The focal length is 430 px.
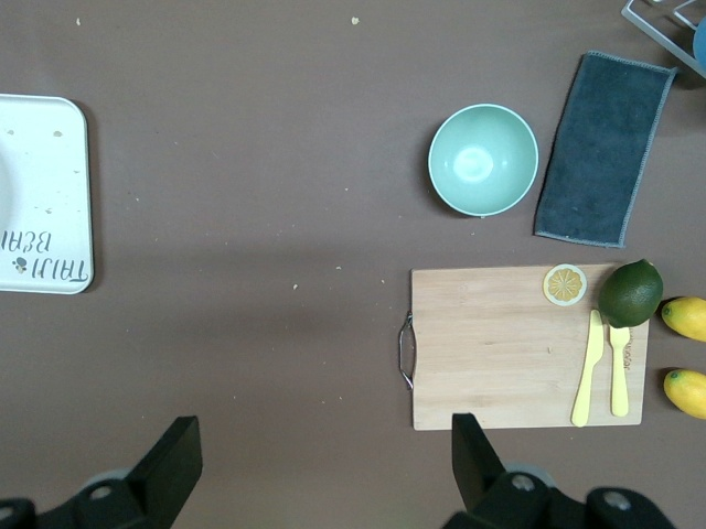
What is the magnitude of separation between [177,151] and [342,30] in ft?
0.879

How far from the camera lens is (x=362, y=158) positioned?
0.565 m

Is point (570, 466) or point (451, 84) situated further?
point (570, 466)

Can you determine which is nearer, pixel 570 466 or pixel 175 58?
pixel 175 58

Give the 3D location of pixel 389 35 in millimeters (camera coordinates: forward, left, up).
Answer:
(539, -44, 293)

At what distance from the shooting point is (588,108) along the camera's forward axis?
0.543 meters

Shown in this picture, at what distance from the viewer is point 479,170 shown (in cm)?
55.2

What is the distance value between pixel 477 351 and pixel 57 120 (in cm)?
64.6

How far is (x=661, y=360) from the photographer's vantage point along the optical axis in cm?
59.9

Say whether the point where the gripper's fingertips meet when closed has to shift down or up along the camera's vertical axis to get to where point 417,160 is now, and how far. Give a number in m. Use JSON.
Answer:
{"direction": "up", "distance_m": 0.200}

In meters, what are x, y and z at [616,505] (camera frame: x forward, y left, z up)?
(0.093, -0.057, -0.052)

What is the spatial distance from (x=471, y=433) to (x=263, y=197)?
495 millimetres

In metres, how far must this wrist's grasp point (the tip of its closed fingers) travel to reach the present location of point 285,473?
0.550

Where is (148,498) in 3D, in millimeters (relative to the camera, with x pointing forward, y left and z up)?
(112, 55, -62)

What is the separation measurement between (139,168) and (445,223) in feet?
1.376

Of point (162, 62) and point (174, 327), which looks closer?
point (162, 62)

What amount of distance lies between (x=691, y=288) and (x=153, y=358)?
0.764 metres

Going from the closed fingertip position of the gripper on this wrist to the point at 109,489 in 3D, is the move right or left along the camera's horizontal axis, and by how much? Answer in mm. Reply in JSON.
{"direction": "left", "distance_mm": 50}

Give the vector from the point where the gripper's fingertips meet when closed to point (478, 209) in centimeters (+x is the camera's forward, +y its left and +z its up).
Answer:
(37.0, -16.4, 13.0)

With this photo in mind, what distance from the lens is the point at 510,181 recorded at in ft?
1.762

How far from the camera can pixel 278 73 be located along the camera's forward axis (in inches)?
21.62

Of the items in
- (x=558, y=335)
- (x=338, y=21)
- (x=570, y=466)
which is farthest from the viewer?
(x=570, y=466)

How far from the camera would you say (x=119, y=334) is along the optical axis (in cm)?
61.2

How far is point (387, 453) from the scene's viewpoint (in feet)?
2.074

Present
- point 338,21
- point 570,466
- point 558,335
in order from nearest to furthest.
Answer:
point 338,21 < point 558,335 < point 570,466

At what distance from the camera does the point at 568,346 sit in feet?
1.933

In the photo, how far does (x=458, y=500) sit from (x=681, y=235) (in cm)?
49.4
